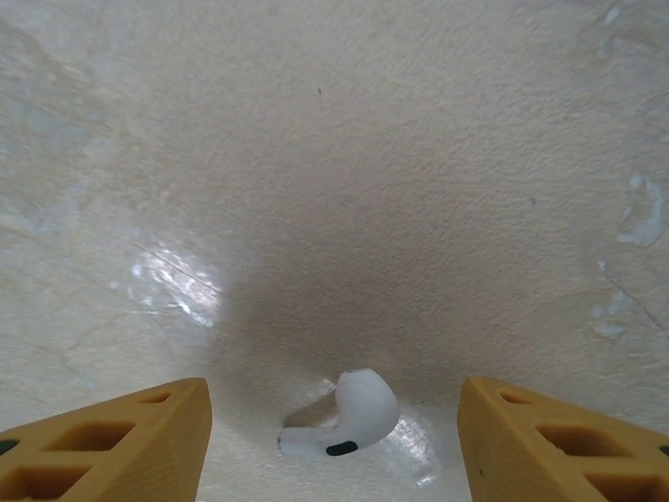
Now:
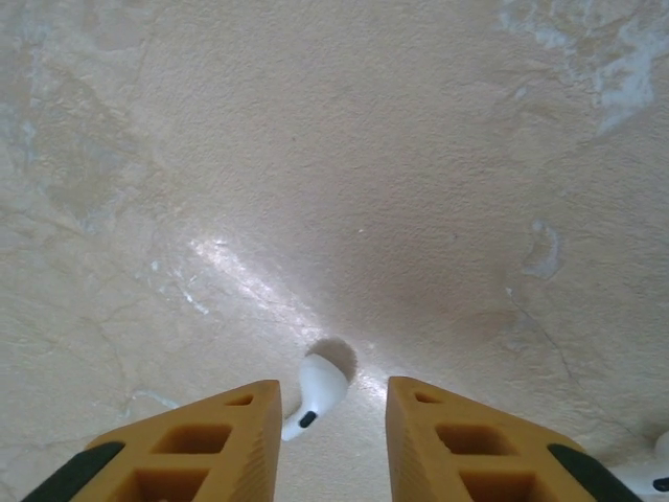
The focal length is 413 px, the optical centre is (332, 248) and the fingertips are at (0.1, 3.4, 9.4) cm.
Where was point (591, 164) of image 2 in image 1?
out of view
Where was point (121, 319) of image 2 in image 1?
[94, 344]
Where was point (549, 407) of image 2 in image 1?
[654, 403]
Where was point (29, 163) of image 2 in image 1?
out of view
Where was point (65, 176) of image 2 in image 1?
[4, 160]
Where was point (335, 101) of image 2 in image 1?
[372, 40]
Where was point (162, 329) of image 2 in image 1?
[151, 352]
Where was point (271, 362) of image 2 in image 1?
[300, 381]
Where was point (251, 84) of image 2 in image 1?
[259, 22]
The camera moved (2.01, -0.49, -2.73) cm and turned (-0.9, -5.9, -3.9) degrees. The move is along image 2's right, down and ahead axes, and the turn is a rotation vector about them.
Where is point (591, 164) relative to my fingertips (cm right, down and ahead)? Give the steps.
Same point in image 1: out of view, so can't triangulate
Depth ≈ 10.0 cm
Right of the camera = (x - centre x) × depth / focal length = (591 - 332) × 10.0 / 413 = 6.3 cm
Down from the camera = (y - centre y) × depth / focal length = (164 - 248) × 10.0 / 413 = -2.0 cm
Offset = (right, down, depth) - fingertips = (6.3, -2.0, 10.0) - (0.1, 3.4, 9.4) = (6.2, -5.4, 0.6) cm
Between the fingers? no
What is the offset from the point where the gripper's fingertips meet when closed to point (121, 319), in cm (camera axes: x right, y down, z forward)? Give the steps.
Same point in image 1: (94, 344)
Lens distortion: small
With the camera's turn undone = (94, 344) rotated by (0.9, 5.9, 3.9) degrees = (143, 318)
Disparity in x = 143 - 121 = 22 px
Pixels from centre = 143 - 332 = -189 px
Depth = (focal length × move right - pixels from centre × move ahead) / disparity = (413 × 2.01 - (-189) × (-2.73)) / 22 = (830.13 - 515.97) / 22 = 314.16 / 22 = 14.3 cm
Right of the camera = (x - centre x) × depth / focal length = (121 - 332) × 14.3 / 413 = -7.3 cm
Down from the camera = (y - centre y) × depth / focal length = (319 - 248) × 14.3 / 413 = 2.5 cm
Offset = (right, down, depth) - fingertips = (-7.3, 2.5, 14.3) - (0.1, 3.4, 9.4) = (-7.4, -0.9, 4.9) cm
Between the fingers? no
